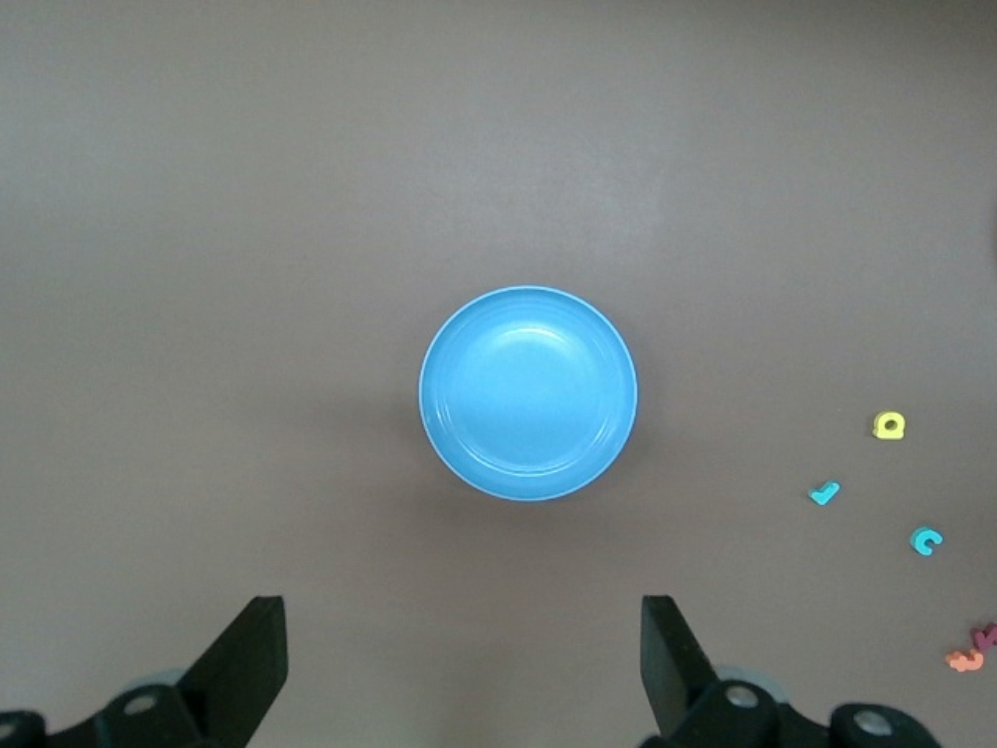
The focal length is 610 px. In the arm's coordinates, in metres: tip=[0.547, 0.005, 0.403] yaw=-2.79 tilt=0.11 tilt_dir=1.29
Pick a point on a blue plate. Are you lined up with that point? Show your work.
Blue plate: at (527, 382)
Where the gripper would land: (520, 372)
Error right in the image: about 0.007 m
Error up in the image: about -0.010 m
Image right, in the arm's axes = (cos(yaw), sin(yaw)) = (cos(-2.79), sin(-2.79)) = (-0.939, -0.344)
Image up, in the arm's axes = (-sin(yaw), cos(yaw)) = (0.344, -0.939)
Move = error right * image right + error up * image up = 0.007 * (-0.939, -0.344) + (-0.010) * (0.344, -0.939) = (-0.010, 0.007) m
Goal = tip + move = (0.547, 0.005) + (-0.010, 0.007) = (0.537, 0.012) m
Distance to move = sqrt((-0.010)^2 + 0.007^2) = 0.012 m
Lined up (within 0.02 m)? 0.012 < 0.02, so yes
